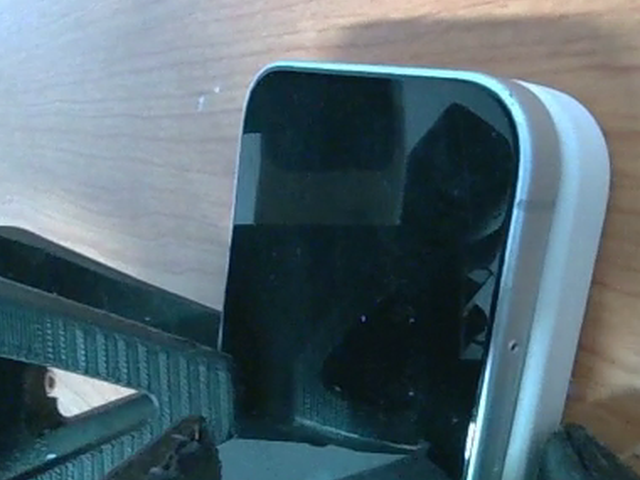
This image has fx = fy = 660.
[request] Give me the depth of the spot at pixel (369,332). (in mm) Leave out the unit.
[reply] 101
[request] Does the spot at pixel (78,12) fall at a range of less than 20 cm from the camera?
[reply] nope
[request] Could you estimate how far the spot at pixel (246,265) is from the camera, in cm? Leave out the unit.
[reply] 13.2
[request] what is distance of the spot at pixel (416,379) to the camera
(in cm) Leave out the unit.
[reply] 9.2
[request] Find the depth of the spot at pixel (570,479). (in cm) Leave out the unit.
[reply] 8.1
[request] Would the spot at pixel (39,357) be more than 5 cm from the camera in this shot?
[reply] yep
